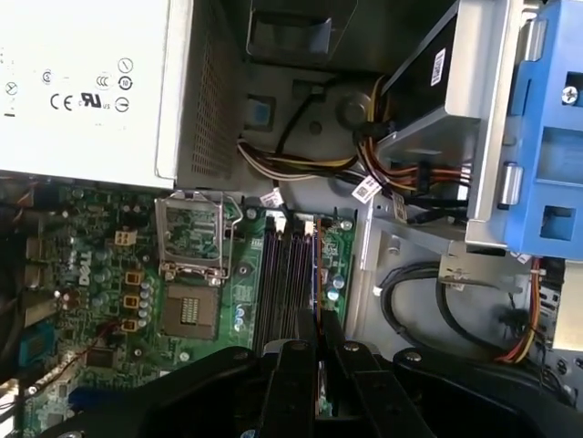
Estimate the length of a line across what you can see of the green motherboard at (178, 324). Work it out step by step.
Real size ≈ 15.3 cm
Opposite edges: (57, 312), (252, 332)
Size in the image = √((252 - 57)² + (332 - 312)²) = 196 px
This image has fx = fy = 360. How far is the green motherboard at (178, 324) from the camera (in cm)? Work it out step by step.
Distance from the camera = focal length × real size / size in the image = 360 × 15.3 / 196 = 28.1 cm
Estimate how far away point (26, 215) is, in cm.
23.9
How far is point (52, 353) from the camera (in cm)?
28.0
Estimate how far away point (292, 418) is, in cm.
7.7
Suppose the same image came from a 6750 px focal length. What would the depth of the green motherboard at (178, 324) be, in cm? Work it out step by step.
Distance from the camera = focal length × real size / size in the image = 6750 × 15.3 / 196 = 526.9 cm
